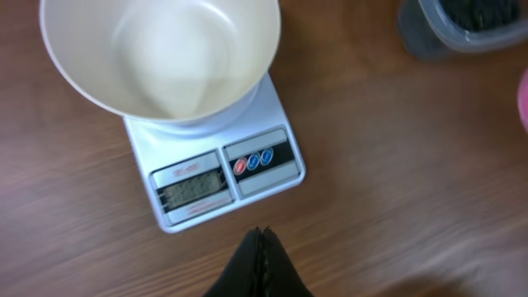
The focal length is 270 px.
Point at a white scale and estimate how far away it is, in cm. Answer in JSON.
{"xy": [211, 170], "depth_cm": 26.4}
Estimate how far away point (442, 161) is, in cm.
32.7
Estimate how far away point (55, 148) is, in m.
0.267
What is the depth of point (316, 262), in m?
0.285
